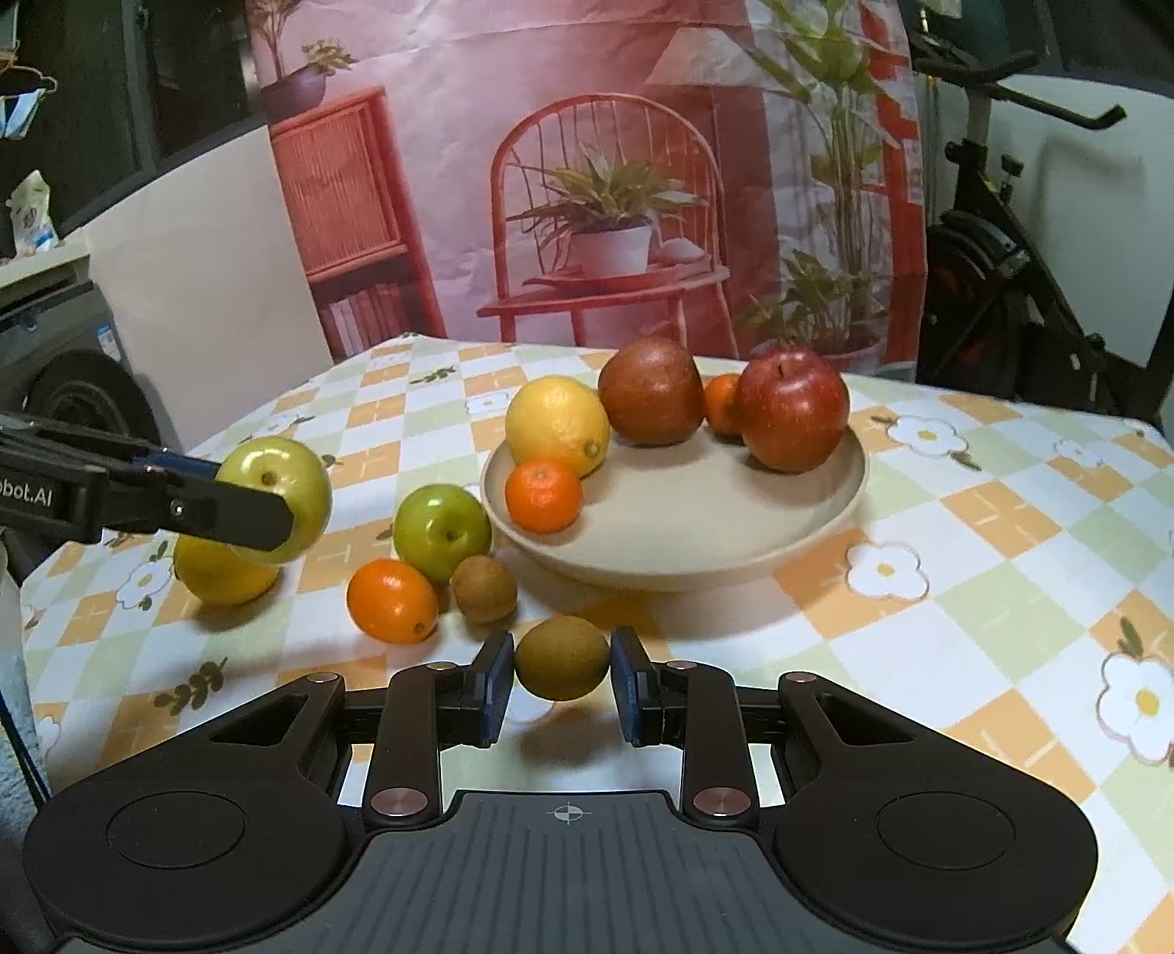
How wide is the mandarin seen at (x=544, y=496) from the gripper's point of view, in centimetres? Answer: around 4 centimetres
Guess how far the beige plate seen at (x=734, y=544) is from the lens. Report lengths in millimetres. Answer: around 236 millimetres
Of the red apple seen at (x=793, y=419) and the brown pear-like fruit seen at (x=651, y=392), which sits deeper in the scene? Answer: the brown pear-like fruit
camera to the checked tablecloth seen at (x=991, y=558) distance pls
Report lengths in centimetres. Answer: around 19 centimetres
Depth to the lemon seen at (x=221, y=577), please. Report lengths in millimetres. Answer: around 240 millimetres
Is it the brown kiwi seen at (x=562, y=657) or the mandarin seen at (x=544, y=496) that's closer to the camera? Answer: the brown kiwi
